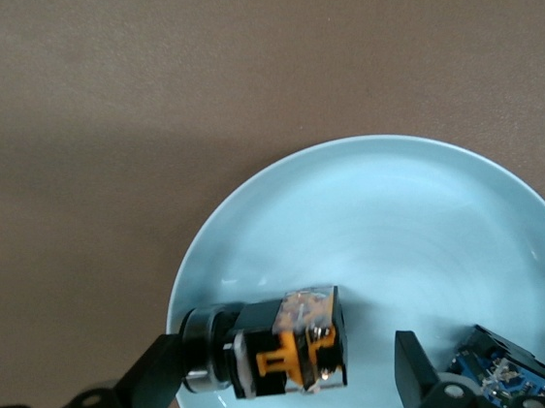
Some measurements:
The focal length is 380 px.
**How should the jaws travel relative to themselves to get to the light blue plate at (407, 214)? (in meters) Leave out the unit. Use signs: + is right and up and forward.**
[0.053, 0.054, 0.011]

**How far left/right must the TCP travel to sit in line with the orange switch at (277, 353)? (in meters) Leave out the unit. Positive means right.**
-0.003

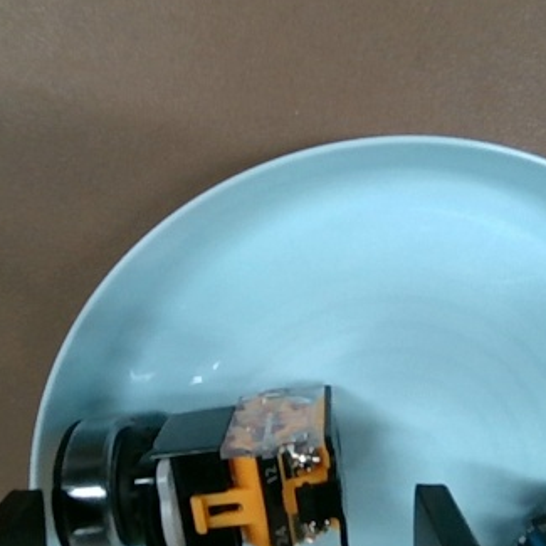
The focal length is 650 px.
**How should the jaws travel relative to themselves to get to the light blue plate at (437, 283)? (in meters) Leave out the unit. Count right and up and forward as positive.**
[0.053, 0.054, 0.011]

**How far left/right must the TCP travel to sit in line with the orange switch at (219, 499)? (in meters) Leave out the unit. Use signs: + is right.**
-0.002

